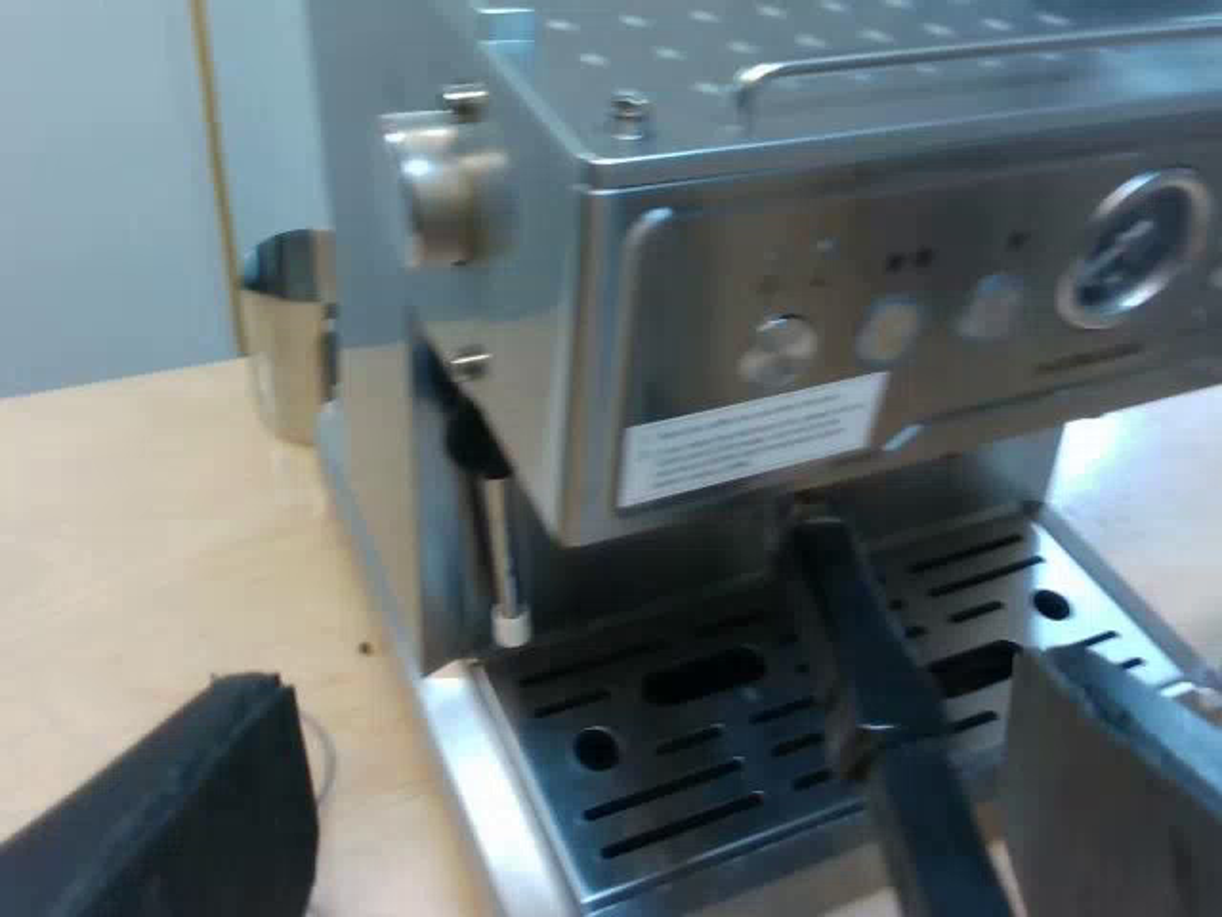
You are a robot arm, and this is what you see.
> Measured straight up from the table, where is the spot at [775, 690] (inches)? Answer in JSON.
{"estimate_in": 2.2}
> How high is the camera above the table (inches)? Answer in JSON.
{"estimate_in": 16.5}
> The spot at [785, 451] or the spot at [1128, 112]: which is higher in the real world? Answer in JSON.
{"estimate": "spot at [1128, 112]"}
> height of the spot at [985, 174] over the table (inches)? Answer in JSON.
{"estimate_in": 12.2}
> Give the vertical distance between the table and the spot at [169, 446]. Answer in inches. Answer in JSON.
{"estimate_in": 0.0}
